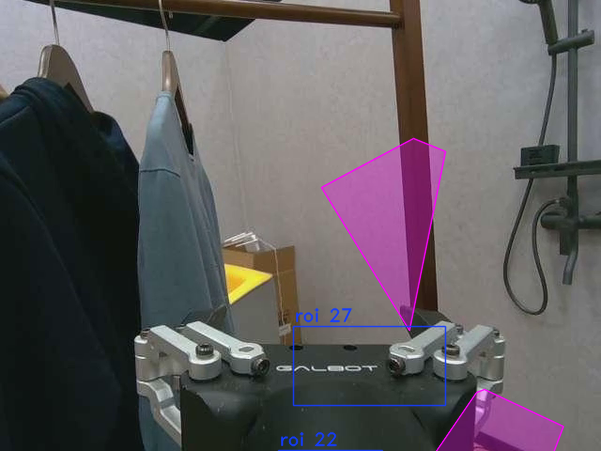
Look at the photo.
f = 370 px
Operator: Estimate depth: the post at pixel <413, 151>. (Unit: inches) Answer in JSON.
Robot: {"answer_in": 26.2}
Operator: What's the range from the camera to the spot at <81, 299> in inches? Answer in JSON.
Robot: {"answer_in": 13.7}
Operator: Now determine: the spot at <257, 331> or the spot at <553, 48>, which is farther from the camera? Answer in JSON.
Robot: {"answer": "spot at <257, 331>"}
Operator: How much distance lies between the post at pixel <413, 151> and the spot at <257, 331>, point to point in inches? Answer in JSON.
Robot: {"answer_in": 49.4}
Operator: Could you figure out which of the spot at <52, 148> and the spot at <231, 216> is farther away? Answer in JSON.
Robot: {"answer": "spot at <231, 216>"}
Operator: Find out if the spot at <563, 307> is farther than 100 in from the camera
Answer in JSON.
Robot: {"answer": false}
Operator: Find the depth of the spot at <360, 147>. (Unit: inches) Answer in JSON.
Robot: {"answer_in": 72.6}
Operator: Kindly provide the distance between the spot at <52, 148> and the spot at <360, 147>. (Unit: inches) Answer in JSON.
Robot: {"answer_in": 64.0}
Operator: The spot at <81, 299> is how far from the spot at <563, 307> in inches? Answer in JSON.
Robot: {"answer_in": 57.1}
